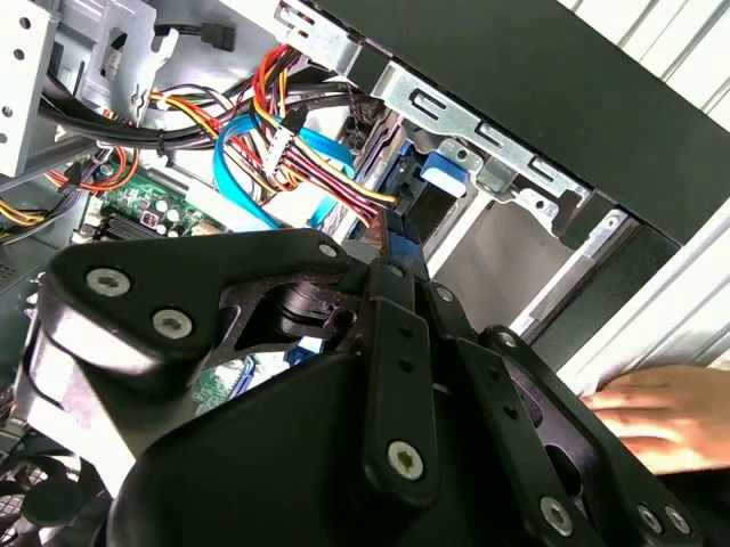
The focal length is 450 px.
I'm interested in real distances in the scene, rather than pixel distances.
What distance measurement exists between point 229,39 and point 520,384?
0.272 meters

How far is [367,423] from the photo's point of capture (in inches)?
2.65

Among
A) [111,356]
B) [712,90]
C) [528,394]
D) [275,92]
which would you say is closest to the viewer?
[111,356]

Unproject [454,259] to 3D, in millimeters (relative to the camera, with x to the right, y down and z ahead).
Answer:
(67, -9, 334)

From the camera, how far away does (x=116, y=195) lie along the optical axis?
0.316 m

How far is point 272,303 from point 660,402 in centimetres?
39.7

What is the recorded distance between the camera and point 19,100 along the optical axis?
5.87 inches

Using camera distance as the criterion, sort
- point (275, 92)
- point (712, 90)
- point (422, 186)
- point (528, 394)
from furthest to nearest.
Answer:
point (712, 90) → point (275, 92) → point (422, 186) → point (528, 394)

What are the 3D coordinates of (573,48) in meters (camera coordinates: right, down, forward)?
(0.061, -0.065, 0.131)

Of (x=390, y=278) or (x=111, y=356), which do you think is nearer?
(x=111, y=356)

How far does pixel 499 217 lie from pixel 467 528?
0.821 ft

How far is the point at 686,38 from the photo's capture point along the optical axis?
28.4 cm

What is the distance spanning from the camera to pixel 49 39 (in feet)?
0.470

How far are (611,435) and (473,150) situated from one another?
10.1 centimetres

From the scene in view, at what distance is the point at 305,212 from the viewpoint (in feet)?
1.075

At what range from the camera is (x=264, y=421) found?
69 mm

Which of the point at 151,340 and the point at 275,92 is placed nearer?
the point at 151,340

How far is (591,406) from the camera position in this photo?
0.396m

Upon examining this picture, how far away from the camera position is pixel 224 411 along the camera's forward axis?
6.8cm

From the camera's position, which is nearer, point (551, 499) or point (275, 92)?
point (551, 499)

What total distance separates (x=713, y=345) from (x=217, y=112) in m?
0.447

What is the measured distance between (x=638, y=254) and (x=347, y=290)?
113 mm

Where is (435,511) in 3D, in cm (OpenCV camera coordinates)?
(1.1, 3.6, 6.7)
